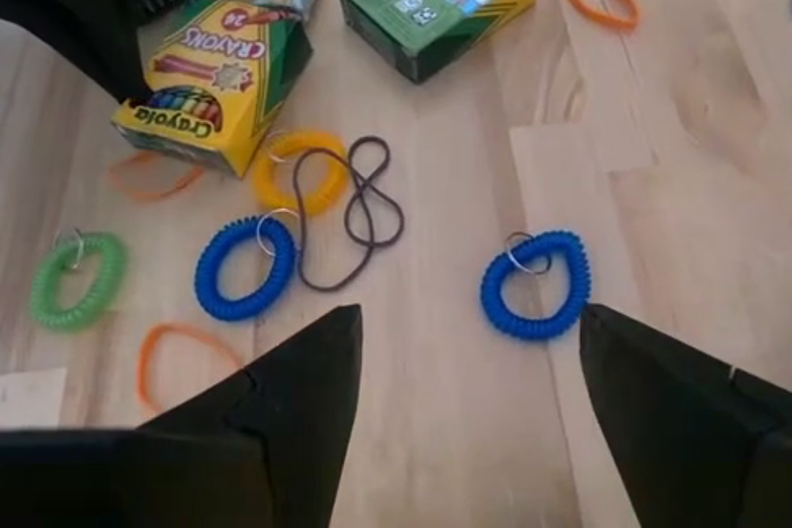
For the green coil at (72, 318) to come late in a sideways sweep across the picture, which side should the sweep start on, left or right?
right
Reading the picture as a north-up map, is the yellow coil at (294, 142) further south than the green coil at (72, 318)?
no
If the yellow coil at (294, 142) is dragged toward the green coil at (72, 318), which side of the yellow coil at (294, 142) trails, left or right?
right
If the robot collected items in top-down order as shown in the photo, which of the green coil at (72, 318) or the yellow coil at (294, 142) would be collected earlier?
the yellow coil
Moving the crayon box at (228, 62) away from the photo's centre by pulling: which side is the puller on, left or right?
left
